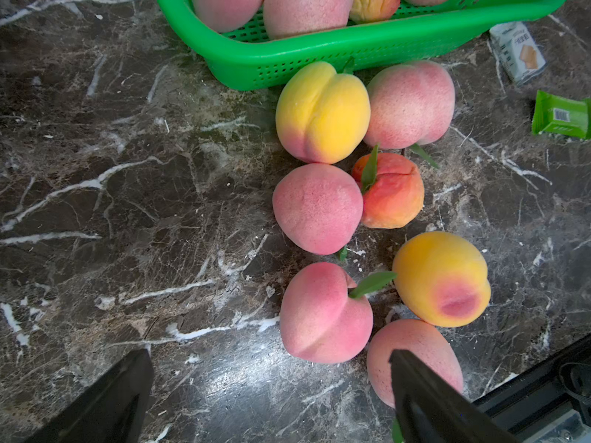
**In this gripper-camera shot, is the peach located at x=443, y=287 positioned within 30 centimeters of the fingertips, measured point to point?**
yes

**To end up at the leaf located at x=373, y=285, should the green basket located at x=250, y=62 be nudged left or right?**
right

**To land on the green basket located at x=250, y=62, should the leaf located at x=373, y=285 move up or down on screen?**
up

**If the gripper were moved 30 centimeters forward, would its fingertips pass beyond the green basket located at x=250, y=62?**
yes

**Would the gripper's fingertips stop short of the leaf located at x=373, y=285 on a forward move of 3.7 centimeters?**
yes

